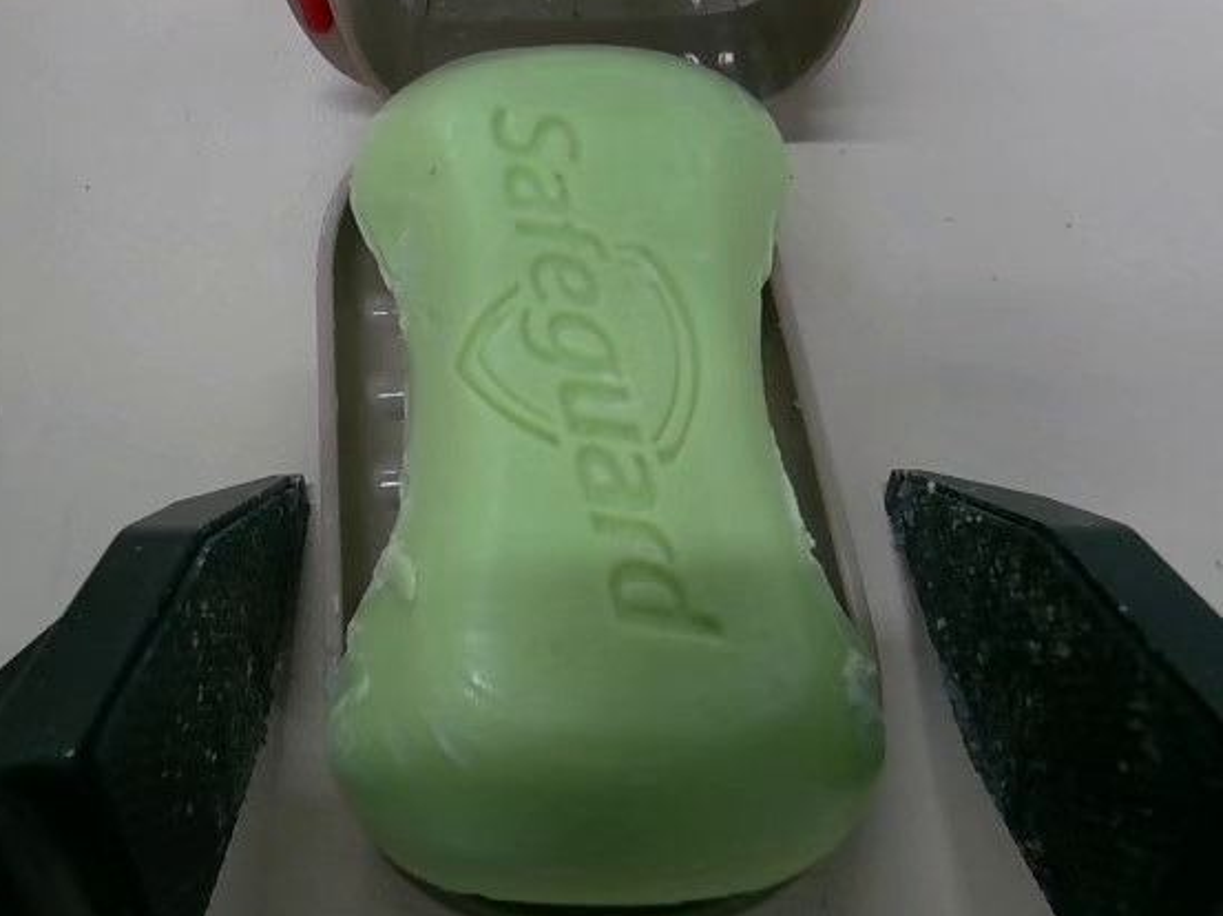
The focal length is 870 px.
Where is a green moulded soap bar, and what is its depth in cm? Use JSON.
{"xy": [604, 465], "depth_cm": 8.0}
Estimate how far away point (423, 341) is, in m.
0.091
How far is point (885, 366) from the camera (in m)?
0.124
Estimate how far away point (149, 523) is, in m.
0.077
